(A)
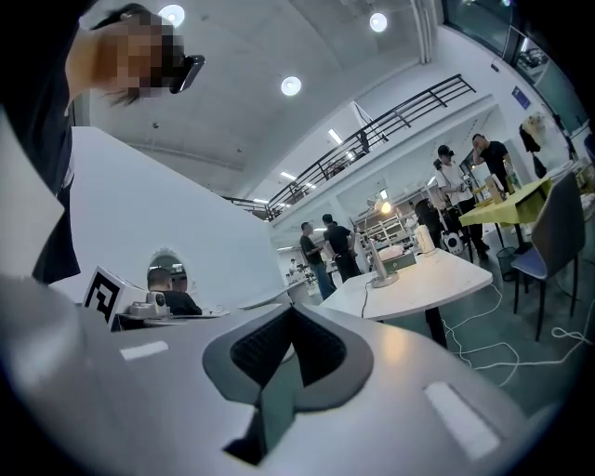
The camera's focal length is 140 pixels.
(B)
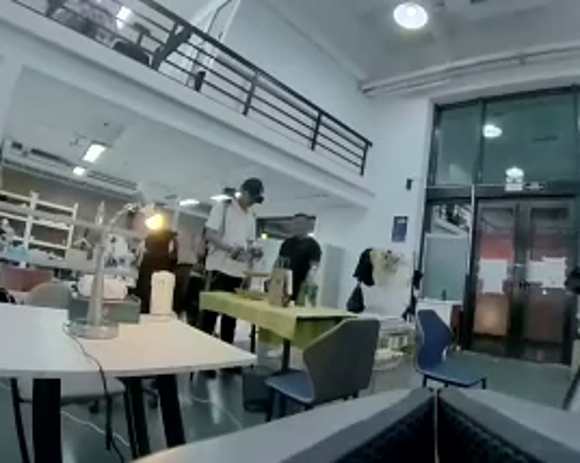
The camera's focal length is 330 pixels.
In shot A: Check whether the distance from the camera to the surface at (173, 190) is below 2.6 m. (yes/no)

Yes

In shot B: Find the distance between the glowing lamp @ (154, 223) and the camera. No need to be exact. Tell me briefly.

Looks like 1.1 m.

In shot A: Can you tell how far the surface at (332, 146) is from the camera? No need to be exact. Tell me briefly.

Somewhere near 5.5 m.

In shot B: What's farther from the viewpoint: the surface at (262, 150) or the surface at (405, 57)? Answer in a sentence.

It's the surface at (405, 57).

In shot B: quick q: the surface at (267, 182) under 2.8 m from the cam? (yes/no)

No

